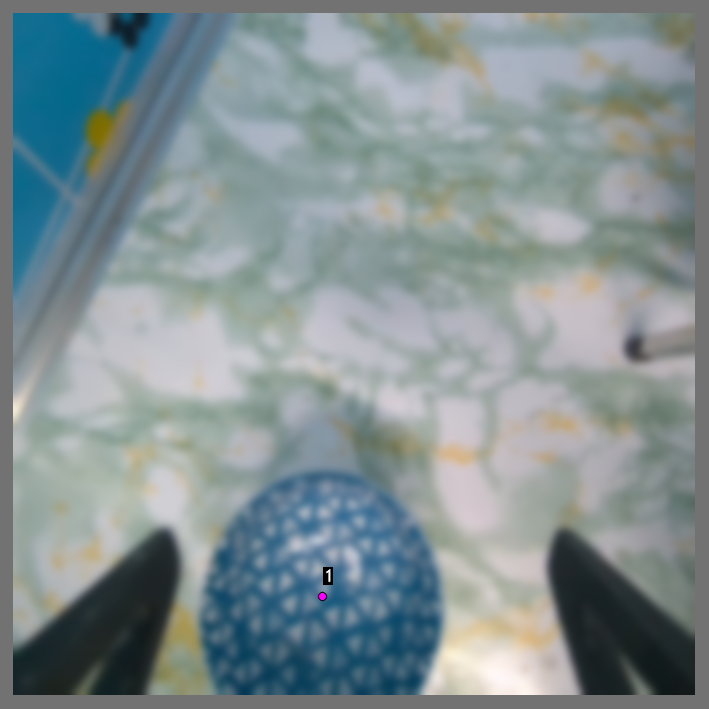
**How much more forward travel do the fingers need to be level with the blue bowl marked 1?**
74 millimetres

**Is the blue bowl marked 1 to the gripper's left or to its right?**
Left

